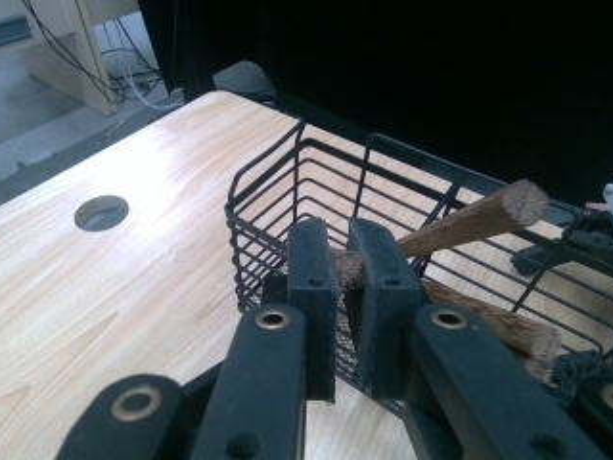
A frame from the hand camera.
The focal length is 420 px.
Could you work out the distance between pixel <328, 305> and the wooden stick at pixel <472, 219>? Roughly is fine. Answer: Roughly 3 cm
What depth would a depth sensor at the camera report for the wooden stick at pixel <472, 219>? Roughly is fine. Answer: Roughly 7 cm
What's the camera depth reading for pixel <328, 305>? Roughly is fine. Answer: Roughly 8 cm
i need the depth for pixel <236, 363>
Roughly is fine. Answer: Roughly 6 cm
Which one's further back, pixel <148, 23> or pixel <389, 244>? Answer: Pixel <148, 23>
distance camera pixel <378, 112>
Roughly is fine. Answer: Roughly 132 cm
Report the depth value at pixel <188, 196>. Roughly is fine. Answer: Roughly 41 cm
